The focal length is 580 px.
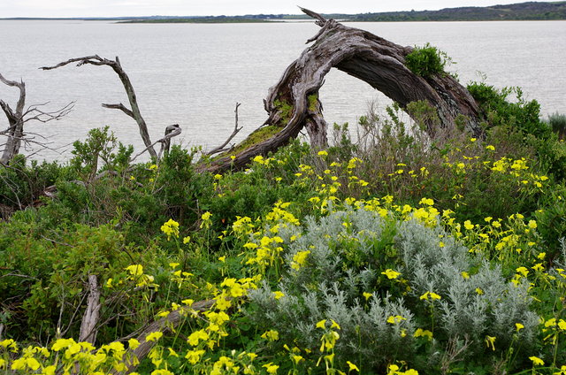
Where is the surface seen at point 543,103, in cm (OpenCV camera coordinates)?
(1152, -370, 2559)

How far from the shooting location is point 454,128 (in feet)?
27.4

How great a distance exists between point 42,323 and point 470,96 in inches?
342

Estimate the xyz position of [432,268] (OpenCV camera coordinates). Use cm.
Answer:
(97, 53, 377)

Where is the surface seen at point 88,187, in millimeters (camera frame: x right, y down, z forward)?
(-2206, -5, 6578)

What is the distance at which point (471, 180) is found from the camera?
6.85 metres

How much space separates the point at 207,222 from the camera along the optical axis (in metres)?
5.28

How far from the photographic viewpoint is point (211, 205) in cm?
626

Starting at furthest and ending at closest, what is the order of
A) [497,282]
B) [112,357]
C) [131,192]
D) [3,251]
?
[131,192], [3,251], [497,282], [112,357]

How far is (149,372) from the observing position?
3.65 m

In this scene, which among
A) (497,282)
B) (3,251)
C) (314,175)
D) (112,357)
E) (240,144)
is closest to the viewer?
(112,357)

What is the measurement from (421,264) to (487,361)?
0.69 m

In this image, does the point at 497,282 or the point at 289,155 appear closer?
the point at 497,282

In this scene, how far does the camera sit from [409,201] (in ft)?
22.1

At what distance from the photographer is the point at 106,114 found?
2645 cm

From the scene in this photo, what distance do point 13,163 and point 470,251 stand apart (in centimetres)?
612

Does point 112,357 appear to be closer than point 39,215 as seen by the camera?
Yes

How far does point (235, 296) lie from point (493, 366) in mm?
1564

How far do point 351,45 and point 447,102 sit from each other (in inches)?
81.6

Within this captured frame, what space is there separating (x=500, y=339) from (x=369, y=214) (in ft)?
4.47

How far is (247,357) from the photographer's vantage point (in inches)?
130

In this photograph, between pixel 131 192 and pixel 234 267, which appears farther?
pixel 131 192

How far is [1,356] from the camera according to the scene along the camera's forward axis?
3.35 m
